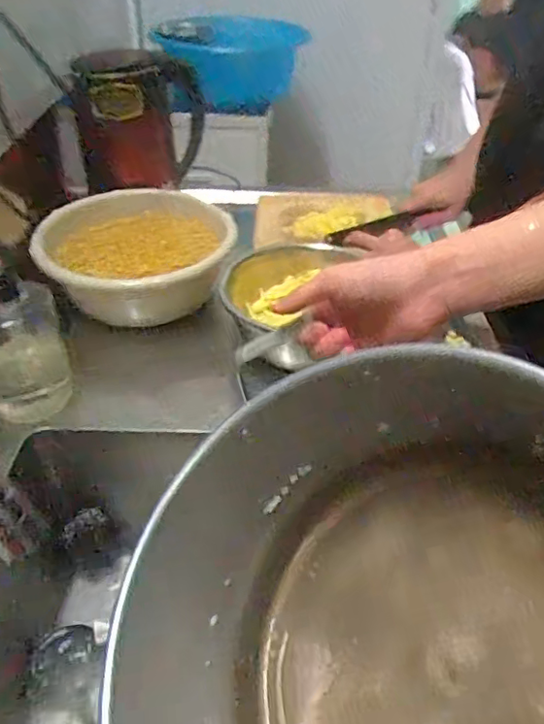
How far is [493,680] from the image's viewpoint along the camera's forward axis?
0.438 m

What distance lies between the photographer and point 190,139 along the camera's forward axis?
1.196m

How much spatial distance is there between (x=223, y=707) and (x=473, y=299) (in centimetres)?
40.2

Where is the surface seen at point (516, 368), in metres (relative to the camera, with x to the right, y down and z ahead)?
(0.153, 0.004, 0.359)

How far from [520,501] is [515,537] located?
1.17 inches

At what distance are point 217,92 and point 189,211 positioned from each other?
0.475 metres

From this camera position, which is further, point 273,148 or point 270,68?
point 273,148

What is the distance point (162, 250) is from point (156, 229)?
0.158ft

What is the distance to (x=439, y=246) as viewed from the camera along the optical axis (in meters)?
0.414

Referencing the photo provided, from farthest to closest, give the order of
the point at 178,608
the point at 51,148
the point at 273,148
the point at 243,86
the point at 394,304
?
the point at 273,148, the point at 243,86, the point at 51,148, the point at 178,608, the point at 394,304

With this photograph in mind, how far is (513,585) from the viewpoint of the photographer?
1.518 ft

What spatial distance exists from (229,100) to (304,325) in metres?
0.976

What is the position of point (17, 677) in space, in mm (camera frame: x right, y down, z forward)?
(-292, 362, 658)

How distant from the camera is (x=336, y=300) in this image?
1.431 ft

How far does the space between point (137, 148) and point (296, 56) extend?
0.536 meters

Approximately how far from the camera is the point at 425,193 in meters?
0.931

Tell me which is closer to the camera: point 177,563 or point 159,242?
point 177,563

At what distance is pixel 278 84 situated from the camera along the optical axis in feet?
4.550

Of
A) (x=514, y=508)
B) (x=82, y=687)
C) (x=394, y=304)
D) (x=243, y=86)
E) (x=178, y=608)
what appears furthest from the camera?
(x=243, y=86)

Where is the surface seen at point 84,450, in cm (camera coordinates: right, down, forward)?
(-23.2, 11.0, 71.0)

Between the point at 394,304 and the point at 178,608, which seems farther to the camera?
the point at 178,608

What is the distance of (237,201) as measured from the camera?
1.110m

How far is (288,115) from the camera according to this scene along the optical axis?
5.255 feet
